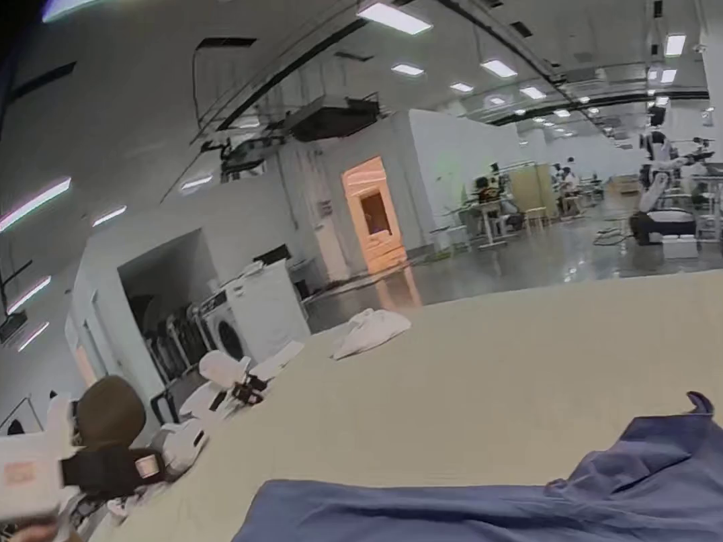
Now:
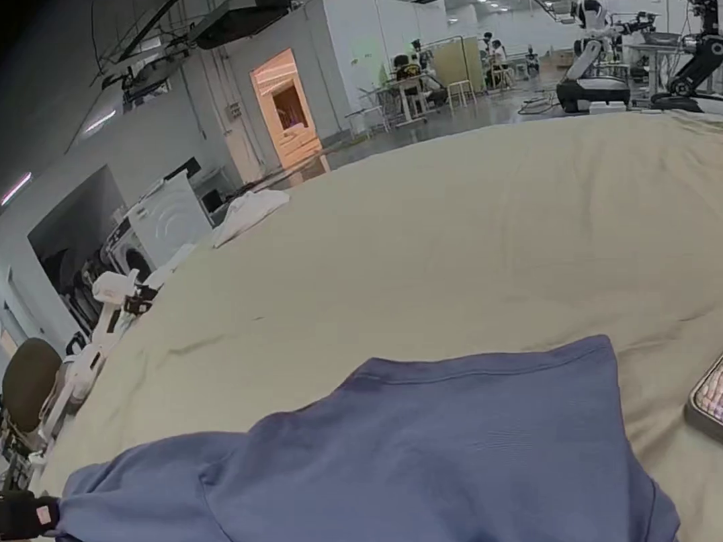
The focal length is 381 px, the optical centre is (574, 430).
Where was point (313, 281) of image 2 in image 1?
[494, 449]
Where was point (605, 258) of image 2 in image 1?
out of view
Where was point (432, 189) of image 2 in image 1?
[585, 360]
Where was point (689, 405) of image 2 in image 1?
out of view
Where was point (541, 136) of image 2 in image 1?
[665, 303]
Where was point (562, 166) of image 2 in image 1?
[703, 348]
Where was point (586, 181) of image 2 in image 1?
out of view
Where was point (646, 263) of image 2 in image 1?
out of view
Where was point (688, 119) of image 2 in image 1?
out of view
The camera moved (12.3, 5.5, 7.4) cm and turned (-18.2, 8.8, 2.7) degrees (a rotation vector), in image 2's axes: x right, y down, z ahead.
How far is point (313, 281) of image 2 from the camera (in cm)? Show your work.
In image 1: (494, 449)
Lens distortion: too large to triangulate
Depth ≈ 33.3 cm
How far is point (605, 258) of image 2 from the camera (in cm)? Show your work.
In image 1: out of view, so can't triangulate
Depth ≈ 29.1 cm
